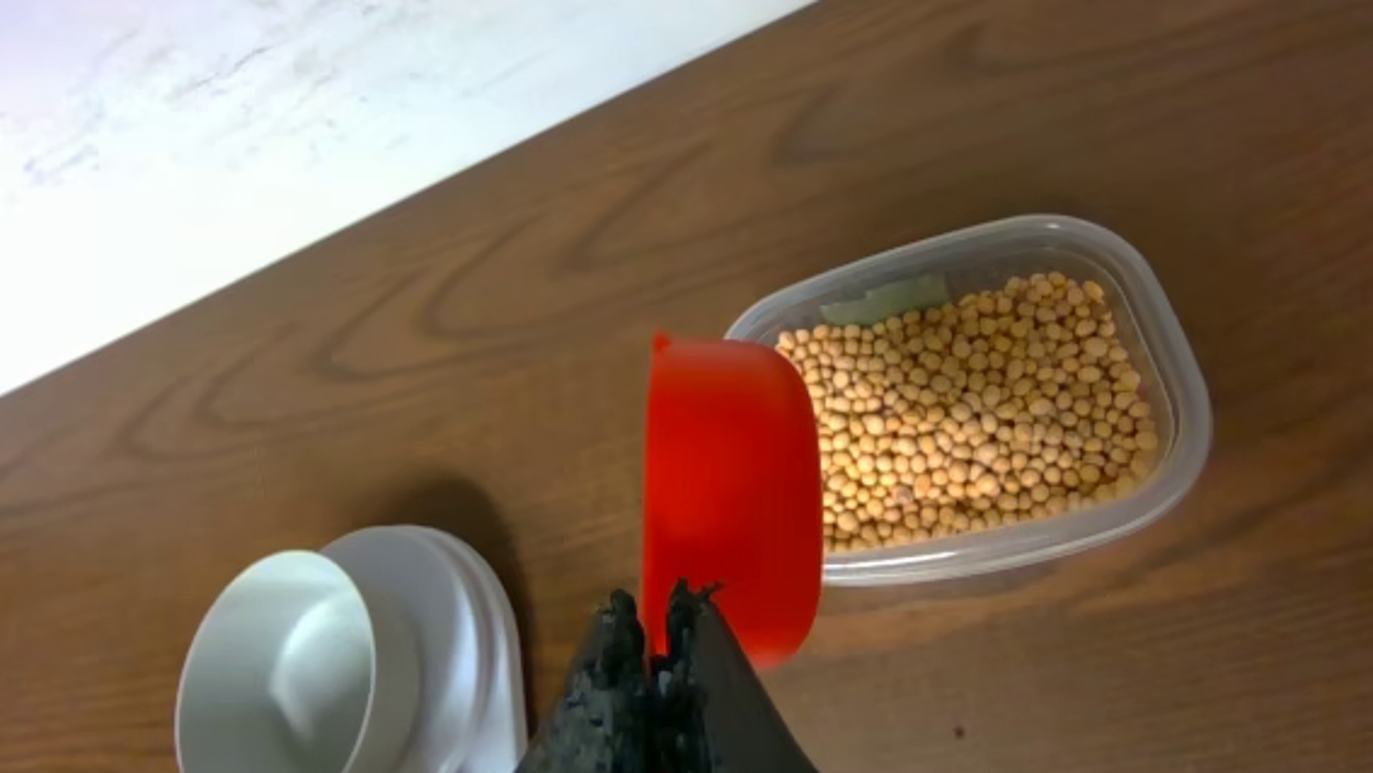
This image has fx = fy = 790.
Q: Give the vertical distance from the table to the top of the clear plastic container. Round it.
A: 7 cm
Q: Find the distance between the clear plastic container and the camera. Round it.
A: 30 cm
